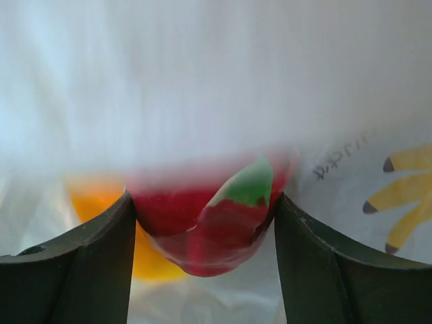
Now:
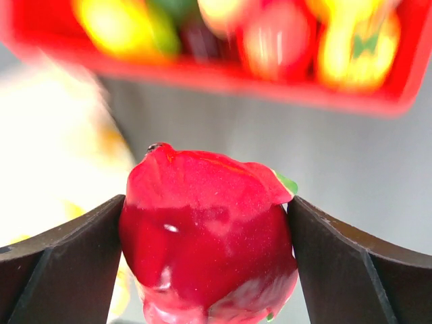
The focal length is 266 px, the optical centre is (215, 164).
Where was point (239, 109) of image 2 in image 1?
out of view
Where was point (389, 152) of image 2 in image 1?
out of view
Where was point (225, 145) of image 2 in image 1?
out of view
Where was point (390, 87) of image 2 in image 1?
out of view
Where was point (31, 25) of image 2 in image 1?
out of view
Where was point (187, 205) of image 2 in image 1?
moved
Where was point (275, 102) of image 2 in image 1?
out of view
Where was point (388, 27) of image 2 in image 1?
out of view
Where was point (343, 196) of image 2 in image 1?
out of view
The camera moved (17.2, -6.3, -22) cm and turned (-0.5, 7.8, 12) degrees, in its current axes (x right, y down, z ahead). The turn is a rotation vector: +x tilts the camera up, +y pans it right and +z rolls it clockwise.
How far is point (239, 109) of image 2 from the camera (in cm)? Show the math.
In image 1: out of view, so can't triangulate
Estimated depth: about 36.2 cm
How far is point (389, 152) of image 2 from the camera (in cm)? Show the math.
In image 1: out of view, so can't triangulate
Estimated depth: about 34.5 cm
